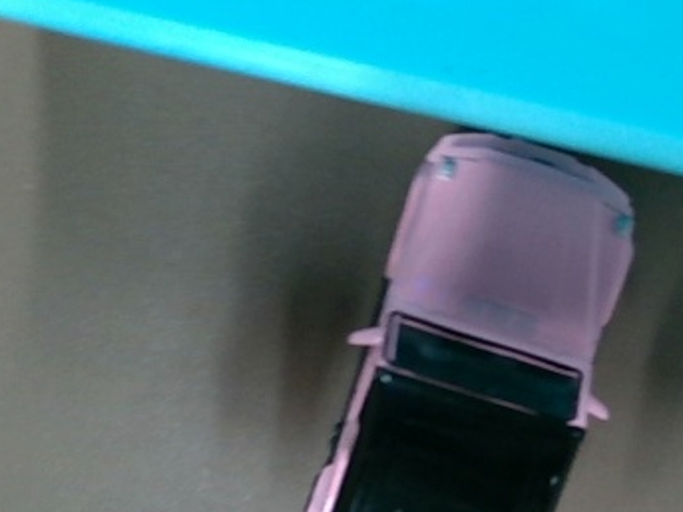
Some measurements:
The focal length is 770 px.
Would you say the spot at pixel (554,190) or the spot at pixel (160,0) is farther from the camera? spot at pixel (160,0)
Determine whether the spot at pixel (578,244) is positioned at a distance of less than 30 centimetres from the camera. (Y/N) Y
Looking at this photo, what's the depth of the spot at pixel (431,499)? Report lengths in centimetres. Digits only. 14.0
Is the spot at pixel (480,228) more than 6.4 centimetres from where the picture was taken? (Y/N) Y
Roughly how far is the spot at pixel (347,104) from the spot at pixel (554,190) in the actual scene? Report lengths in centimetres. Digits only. 6.0
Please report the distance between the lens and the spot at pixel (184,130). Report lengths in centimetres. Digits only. 19.6
